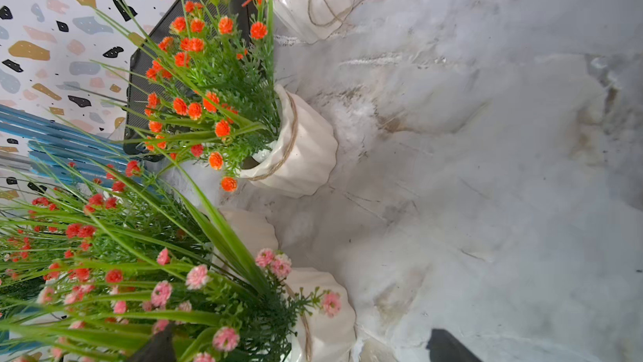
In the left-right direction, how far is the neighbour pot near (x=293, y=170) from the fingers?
left: 0.010 m
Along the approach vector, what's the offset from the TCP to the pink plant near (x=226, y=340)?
0.006 m
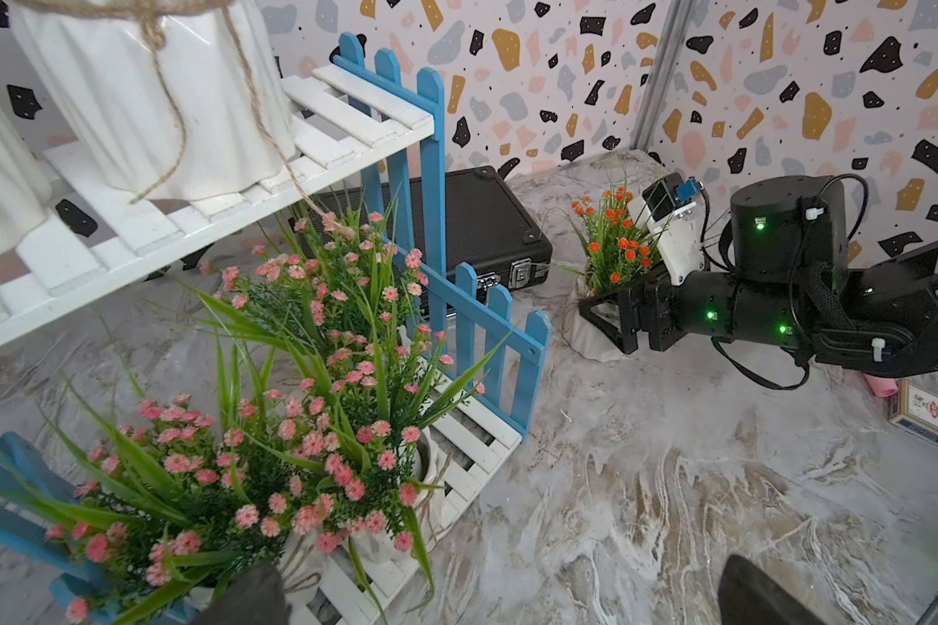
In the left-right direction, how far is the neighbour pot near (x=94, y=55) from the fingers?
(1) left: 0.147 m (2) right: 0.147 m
(1)
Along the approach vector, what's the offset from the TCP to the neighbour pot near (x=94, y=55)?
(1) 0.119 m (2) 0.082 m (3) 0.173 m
(1)
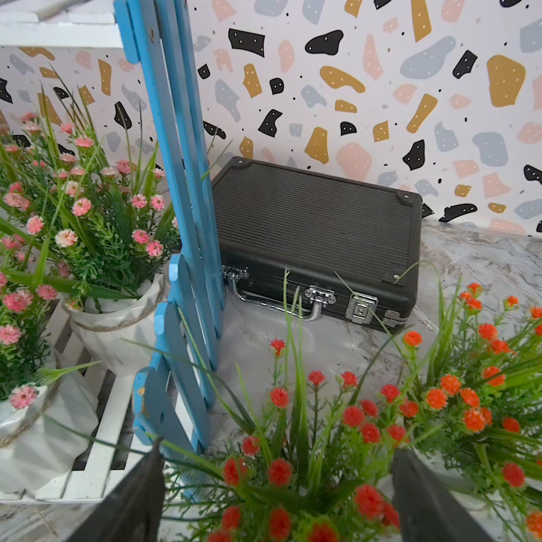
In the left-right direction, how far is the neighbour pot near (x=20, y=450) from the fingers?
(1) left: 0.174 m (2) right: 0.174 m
(1)
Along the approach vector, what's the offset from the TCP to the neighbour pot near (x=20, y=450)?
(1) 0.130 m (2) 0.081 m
(2)
